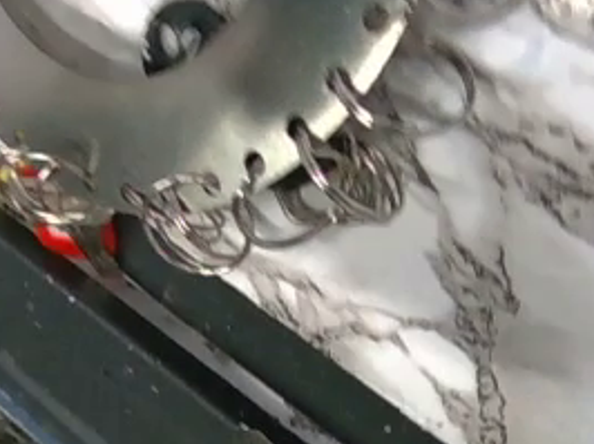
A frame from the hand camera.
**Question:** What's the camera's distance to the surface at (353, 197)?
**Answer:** Around 168 mm.

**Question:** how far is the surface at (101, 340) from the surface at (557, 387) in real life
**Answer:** Approximately 122 mm.

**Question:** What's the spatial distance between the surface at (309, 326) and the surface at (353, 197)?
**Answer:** Estimated: 38 mm.

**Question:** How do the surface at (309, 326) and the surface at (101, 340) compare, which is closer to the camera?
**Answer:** The surface at (309, 326).

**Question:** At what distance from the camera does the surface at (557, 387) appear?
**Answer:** Depth: 167 mm.

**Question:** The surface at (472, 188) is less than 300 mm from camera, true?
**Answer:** Yes.

